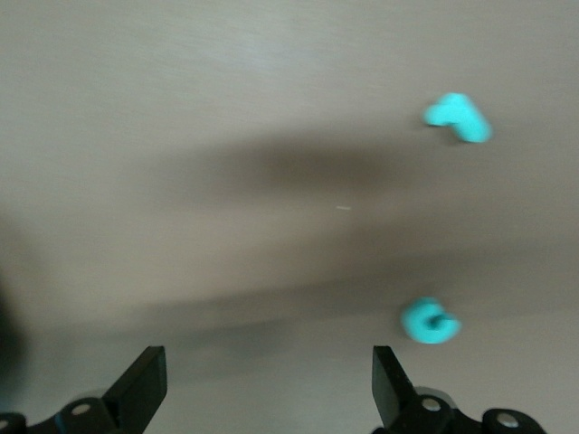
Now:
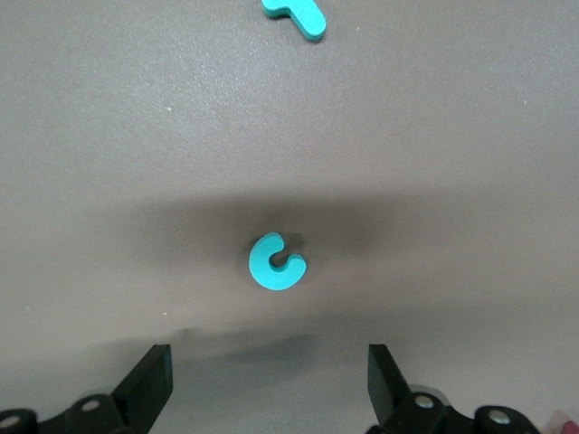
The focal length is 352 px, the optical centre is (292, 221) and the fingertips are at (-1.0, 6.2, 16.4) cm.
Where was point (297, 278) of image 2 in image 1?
[449, 337]
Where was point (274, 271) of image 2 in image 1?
[426, 329]
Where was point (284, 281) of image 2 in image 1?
[435, 337]
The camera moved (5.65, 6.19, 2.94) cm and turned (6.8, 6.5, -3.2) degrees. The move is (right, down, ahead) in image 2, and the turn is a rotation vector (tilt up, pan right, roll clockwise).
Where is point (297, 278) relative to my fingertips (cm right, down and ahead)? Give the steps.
Match in image 1: (449, 337)
Lens distortion: small
Corrected for the turn = (449, 337) rotated by (-6.8, -6.5, 3.2) degrees = (402, 387)
Parallax in y = 387 − 278 = 109 px
Pixels from centre = 387 − 221 = 166 px
Depth = (focal length × move down − pixels from centre × move ahead) ÷ parallax = (352 × 6.19 − 166 × 2.94) ÷ 109 = (2178.88 − 488.04) ÷ 109 = 1690.84 ÷ 109 = 15.5 cm
Right of the camera = (x − centre x) × depth ÷ focal length = (297 − 292) × 15.5 ÷ 352 = 0.2 cm
Down from the camera = (y − centre y) × depth ÷ focal length = (278 − 221) × 15.5 ÷ 352 = 2.5 cm
Offset = (right, down, depth) − fingertips = (0.2, 2.5, 15.5) − (-1.0, 6.2, 16.4) = (1.2, -3.7, -0.9) cm
Between the fingers? no
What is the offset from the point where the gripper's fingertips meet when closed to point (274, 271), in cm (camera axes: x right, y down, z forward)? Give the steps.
Match in image 1: (426, 329)
Lens distortion: small
Corrected for the turn = (426, 329) rotated by (-6.8, -6.5, 3.2) degrees = (380, 378)
Parallax in y = 378 − 271 = 107 px
Pixels from centre = 378 − 221 = 157 px
Depth = (focal length × move down − pixels from centre × move ahead) ÷ parallax = (352 × 6.19 − 157 × 2.94) ÷ 107 = (2178.88 − 461.58) ÷ 107 = 1717.3 ÷ 107 = 16.0 cm
Right of the camera = (x − centre x) × depth ÷ focal length = (274 − 292) × 16.0 ÷ 352 = -0.8 cm
Down from the camera = (y − centre y) × depth ÷ focal length = (271 − 221) × 16.0 ÷ 352 = 2.3 cm
Offset = (right, down, depth) − fingertips = (-0.8, 2.3, 16.0) − (-1.0, 6.2, 16.4) = (0.2, -3.9, -0.4) cm
Between the fingers? no
